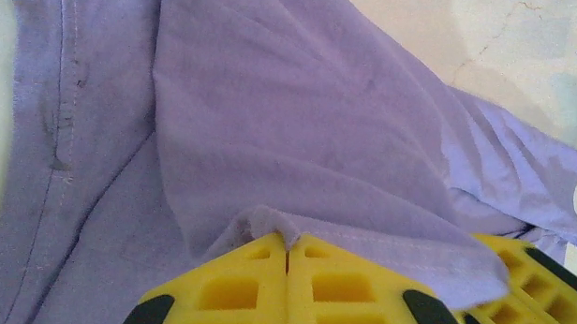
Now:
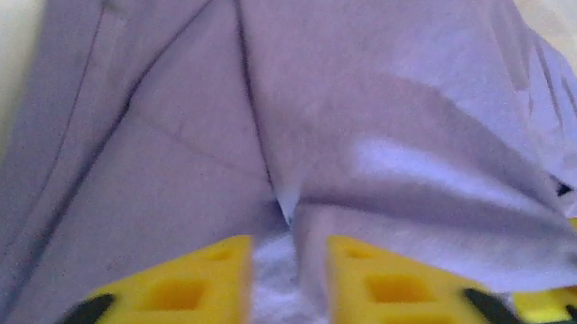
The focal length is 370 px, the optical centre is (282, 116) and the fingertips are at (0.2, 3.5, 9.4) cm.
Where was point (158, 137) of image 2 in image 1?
[105, 259]
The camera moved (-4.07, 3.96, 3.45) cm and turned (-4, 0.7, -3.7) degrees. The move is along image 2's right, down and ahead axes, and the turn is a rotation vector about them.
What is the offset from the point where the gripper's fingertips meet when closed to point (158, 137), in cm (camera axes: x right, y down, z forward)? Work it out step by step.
Same point in image 1: (105, 259)
Lens distortion: small
Corrected for the turn = (105, 259) rotated by (4, -0.7, 3.7) degrees = (96, 219)
Disparity in y = 219 - 137 = 82 px
Pixels from centre = 219 - 116 = 103 px
Depth = (focal length · move down - pixels from centre · move ahead) / disparity = (370 · 3.96 - 103 · 3.45) / 82 = (1465.2 - 355.35) / 82 = 1109.85 / 82 = 13.5 cm
Right of the camera = (x - centre x) · depth / focal length = (158 - 282) · 13.5 / 370 = -4.5 cm
Down from the camera = (y - centre y) · depth / focal length = (137 - 116) · 13.5 / 370 = 0.8 cm
From the fingertips = (right, down, depth) - fingertips = (-4.5, 0.8, 13.5) - (0.2, 3.5, 9.4) = (-4.7, -2.7, 4.1) cm
Between the fingers? no
